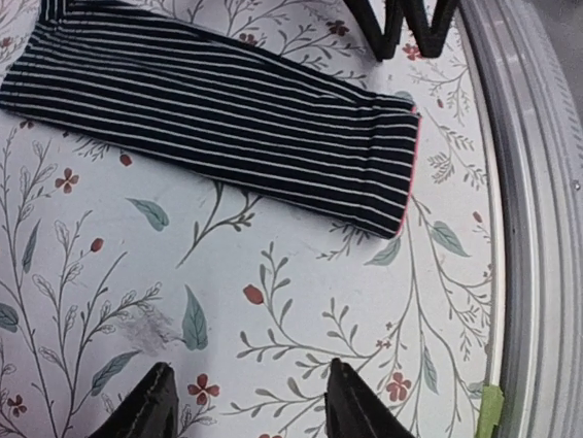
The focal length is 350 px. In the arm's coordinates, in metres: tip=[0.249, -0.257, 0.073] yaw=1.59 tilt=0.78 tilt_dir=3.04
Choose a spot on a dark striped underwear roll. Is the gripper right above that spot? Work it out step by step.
Dark striped underwear roll: at (122, 74)
Where the gripper would land: (235, 354)
Gap right in the image ≈ -0.072 m
Gap up in the image ≈ 0.155 m
Image right, in the arm's axes = (cos(yaw), sin(yaw)) = (cos(1.59), sin(1.59)) = (-0.019, 1.000)
Image up, in the arm's axes = (-sin(yaw), cos(yaw)) = (-1.000, -0.019)
Move = gap right · image right + gap up · image up = -0.072 · (-0.019, 1.000) + 0.155 · (-1.000, -0.019) = (-0.154, -0.075) m
New position = tip + move = (0.249, -0.257) + (-0.154, -0.075) = (0.095, -0.332) m
Distance to move = √((-0.154)² + (-0.075)²) = 0.171 m
Lined up (within 0.02 m)? 0.171 ≥ 0.02, so no
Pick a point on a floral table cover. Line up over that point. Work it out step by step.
Floral table cover: at (87, 262)
Where the gripper would land: (235, 354)
Gap right in the image ≈ -0.077 m
Gap up in the image ≈ 0.042 m
Image right, in the arm's axes = (cos(yaw), sin(yaw)) = (cos(1.59), sin(1.59)) = (-0.019, 1.000)
Image up, in the arm's axes = (-sin(yaw), cos(yaw)) = (-1.000, -0.019)
Move = gap right · image right + gap up · image up = -0.077 · (-0.019, 1.000) + 0.042 · (-1.000, -0.019) = (-0.041, -0.078) m
New position = tip + move = (0.249, -0.257) + (-0.041, -0.078) = (0.208, -0.335) m
Distance to move = √((-0.041)² + (-0.078)²) = 0.088 m
Lined up before the move (within 0.02 m)? 0.088 ≥ 0.02, so no
